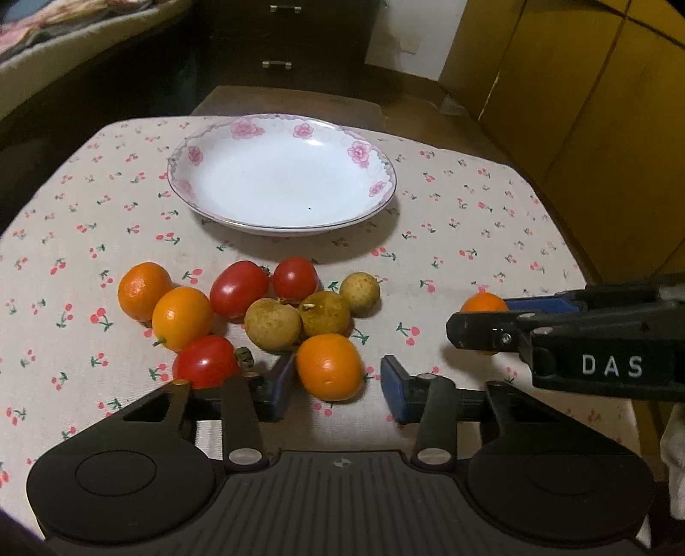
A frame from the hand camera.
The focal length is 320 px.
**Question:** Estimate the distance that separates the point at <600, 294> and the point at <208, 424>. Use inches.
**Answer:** 8.8 inches

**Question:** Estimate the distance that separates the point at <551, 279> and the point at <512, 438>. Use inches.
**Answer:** 10.6 inches

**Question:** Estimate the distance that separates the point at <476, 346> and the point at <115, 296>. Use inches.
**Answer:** 8.5 inches

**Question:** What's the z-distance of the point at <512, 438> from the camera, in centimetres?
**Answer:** 6.1 centimetres

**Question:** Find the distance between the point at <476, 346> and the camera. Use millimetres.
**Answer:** 144 millimetres

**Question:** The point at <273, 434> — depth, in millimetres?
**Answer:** 150 millimetres

